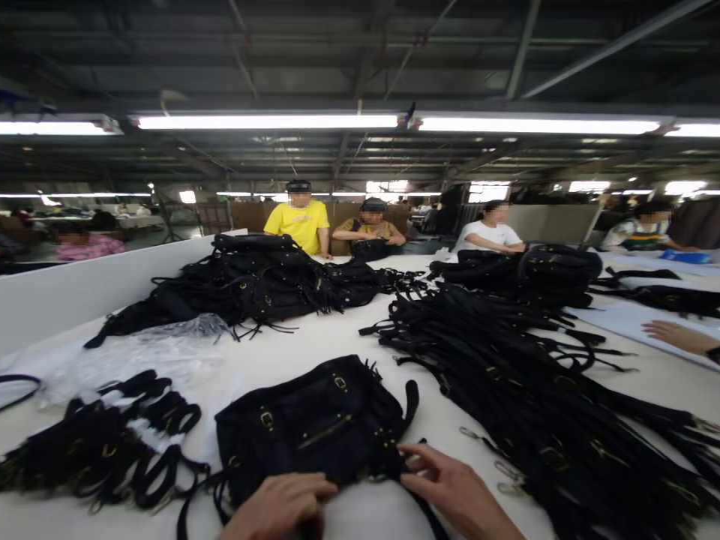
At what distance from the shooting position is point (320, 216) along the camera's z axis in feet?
5.779

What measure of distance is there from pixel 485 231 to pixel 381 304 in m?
1.554

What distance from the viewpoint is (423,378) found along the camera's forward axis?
614mm

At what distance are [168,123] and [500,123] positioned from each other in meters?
1.500

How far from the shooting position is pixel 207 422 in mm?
437

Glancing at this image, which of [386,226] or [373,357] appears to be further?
[386,226]

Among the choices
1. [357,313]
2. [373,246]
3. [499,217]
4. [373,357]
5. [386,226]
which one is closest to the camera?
[373,357]

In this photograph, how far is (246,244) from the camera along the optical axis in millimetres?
958

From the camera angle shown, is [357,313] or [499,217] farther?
[499,217]

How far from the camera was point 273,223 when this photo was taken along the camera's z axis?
5.844ft

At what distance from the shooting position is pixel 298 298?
2.948 ft

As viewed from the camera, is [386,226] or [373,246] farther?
[386,226]

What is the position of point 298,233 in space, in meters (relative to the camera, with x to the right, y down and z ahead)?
(-0.472, -0.366, 1.785)

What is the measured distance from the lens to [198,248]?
1.090 metres

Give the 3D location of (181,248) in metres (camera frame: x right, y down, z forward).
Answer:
(-0.839, -0.133, 1.039)

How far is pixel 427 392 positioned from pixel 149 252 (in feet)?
3.923

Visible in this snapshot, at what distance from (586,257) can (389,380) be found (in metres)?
1.055

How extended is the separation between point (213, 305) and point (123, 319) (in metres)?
0.286

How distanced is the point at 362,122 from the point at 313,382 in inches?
52.30

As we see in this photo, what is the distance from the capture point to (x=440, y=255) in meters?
1.831

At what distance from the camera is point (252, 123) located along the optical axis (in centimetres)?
101.1

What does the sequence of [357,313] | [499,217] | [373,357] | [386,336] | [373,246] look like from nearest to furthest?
[373,357] < [386,336] < [357,313] < [373,246] < [499,217]

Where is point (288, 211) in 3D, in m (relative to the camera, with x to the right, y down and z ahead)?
(-0.529, -0.570, 1.713)
